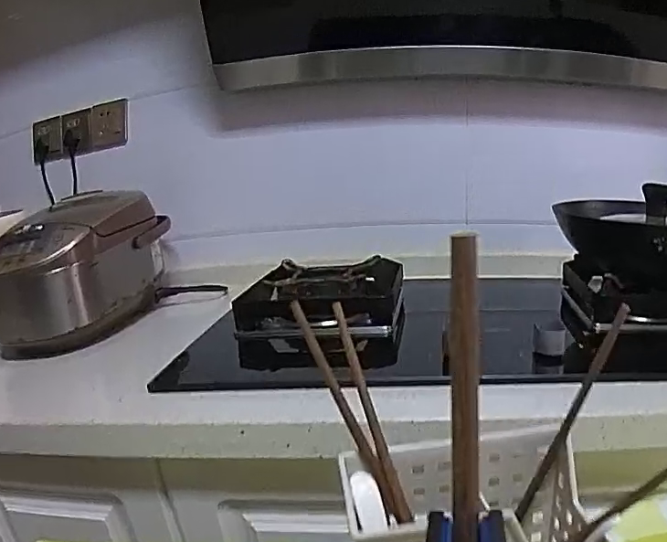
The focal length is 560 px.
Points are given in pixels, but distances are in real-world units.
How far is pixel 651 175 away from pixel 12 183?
53.93 inches

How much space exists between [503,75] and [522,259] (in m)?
0.34

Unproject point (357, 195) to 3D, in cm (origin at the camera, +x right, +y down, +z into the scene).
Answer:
(4.2, -14.2, 105.3)

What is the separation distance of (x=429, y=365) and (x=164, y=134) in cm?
77.3

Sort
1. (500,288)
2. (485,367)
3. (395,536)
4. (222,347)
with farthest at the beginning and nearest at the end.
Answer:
(500,288), (222,347), (485,367), (395,536)

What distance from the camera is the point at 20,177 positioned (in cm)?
116.6

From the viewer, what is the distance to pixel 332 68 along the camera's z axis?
0.93 metres

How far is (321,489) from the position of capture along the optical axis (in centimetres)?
53.6

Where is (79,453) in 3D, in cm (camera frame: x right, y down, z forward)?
(-28.6, 17.9, 55.1)

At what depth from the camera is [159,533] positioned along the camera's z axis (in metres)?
0.59

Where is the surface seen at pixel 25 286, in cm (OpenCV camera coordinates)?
(-46.7, -0.2, 76.0)

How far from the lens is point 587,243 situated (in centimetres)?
68.5

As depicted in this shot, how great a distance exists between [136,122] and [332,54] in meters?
0.44

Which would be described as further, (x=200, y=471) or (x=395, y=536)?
(x=200, y=471)

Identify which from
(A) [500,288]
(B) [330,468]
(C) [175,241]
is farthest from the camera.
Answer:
(C) [175,241]

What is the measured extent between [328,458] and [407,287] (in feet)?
1.52

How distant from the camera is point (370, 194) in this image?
1.05m

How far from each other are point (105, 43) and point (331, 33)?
0.53 m

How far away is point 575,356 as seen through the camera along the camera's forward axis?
22.51 inches

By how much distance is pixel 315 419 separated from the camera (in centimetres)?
49.9

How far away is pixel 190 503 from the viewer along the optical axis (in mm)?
572

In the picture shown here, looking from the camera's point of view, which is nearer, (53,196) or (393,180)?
(393,180)

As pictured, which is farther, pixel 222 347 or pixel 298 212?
pixel 298 212
